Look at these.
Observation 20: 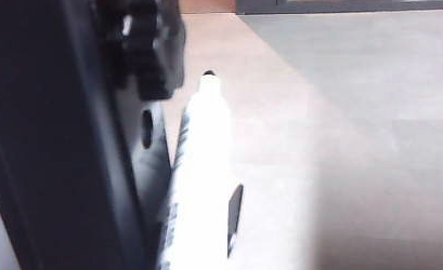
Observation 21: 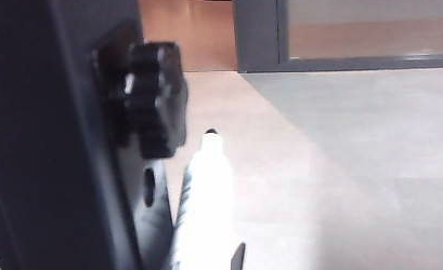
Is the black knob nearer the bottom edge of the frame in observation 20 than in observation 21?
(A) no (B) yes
(A)

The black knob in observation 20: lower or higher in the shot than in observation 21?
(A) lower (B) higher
(B)

